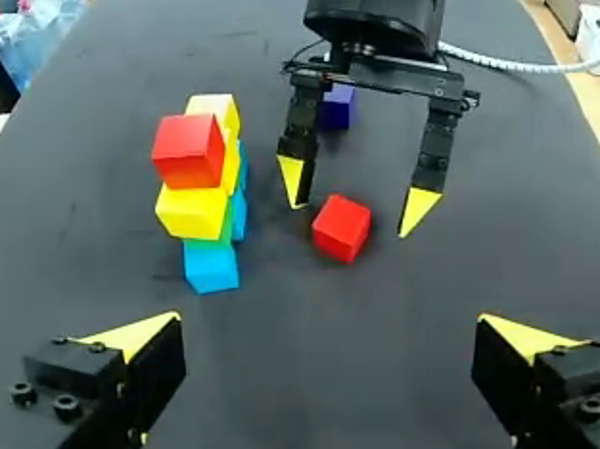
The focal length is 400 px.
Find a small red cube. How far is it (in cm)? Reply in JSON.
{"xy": [340, 227], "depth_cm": 26.4}
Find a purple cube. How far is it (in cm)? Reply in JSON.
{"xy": [336, 116], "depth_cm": 34.6}
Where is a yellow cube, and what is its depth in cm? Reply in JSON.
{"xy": [190, 213], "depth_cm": 20.7}
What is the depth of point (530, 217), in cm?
29.3
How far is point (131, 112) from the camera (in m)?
0.388
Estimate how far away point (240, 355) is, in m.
0.242
